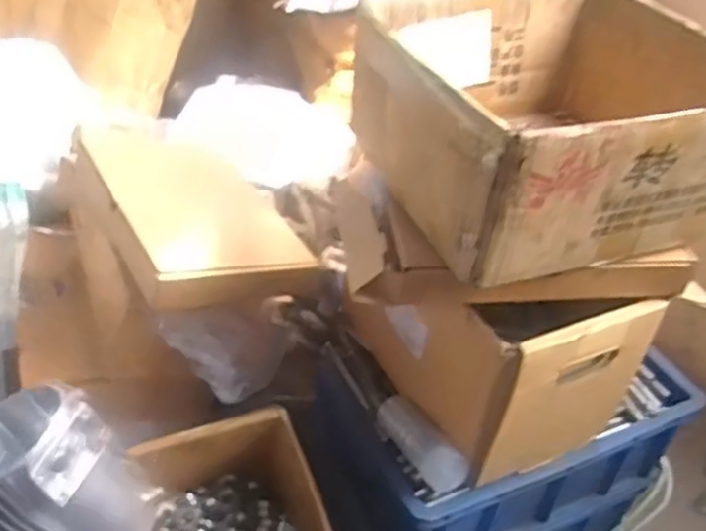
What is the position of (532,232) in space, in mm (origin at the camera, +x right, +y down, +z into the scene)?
(140, -24, 586)

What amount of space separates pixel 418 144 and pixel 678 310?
79.4 cm

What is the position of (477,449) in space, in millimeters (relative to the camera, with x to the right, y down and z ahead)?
(121, 179, 711)

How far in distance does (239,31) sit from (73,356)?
1.00 meters

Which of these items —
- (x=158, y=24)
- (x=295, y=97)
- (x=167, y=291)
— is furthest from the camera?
(x=295, y=97)

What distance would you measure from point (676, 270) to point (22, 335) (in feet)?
2.38

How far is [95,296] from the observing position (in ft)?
3.03

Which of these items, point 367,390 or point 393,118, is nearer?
point 393,118

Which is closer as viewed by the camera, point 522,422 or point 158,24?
point 522,422

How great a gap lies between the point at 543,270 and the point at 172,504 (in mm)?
511

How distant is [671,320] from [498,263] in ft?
2.56

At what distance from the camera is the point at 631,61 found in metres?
0.76

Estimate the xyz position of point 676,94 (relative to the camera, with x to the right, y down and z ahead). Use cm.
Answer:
(29.8, -15.6, 71.0)

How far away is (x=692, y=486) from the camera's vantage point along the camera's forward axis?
114.6 centimetres

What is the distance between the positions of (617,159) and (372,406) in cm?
39.8

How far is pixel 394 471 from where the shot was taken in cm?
77.4

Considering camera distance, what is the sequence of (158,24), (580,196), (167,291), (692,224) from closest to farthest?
(580,196) < (692,224) < (167,291) < (158,24)

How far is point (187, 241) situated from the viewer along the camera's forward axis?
76.7cm

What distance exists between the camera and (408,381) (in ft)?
2.60

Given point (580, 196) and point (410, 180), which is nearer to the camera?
point (580, 196)

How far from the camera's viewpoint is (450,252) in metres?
0.63

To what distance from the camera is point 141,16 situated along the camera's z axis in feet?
4.24

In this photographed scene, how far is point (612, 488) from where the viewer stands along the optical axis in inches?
35.78
